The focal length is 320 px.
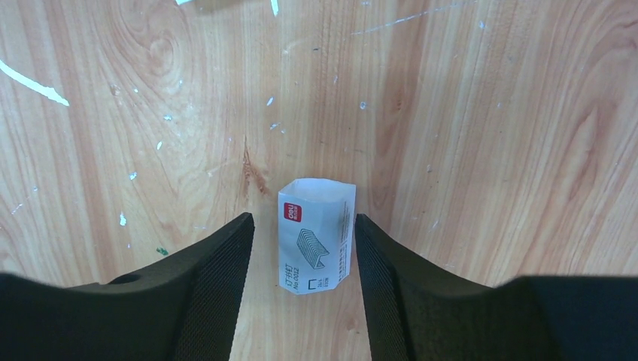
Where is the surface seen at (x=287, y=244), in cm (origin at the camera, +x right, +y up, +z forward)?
(-1.3, -3.1, 15.0)

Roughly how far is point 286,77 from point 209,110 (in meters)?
0.036

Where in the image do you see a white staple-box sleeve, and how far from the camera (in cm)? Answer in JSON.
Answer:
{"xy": [316, 234], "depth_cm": 14.3}

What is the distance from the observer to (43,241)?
0.164 meters

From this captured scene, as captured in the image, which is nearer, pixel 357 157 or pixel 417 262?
pixel 417 262

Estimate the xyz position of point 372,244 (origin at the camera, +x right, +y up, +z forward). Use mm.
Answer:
(18, -21, 104)

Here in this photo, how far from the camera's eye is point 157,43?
0.128 m

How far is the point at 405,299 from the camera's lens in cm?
6.4

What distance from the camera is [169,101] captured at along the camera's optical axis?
0.138m

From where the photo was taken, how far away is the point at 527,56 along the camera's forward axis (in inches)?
5.34

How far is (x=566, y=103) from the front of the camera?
14.5 centimetres

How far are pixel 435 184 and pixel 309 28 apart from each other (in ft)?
0.306

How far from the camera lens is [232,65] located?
0.436ft

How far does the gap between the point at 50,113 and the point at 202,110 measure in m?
0.065

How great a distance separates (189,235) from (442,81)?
141 millimetres

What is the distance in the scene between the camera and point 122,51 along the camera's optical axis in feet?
0.423

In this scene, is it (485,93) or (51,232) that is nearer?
(485,93)

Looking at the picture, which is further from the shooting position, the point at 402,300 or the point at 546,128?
the point at 546,128
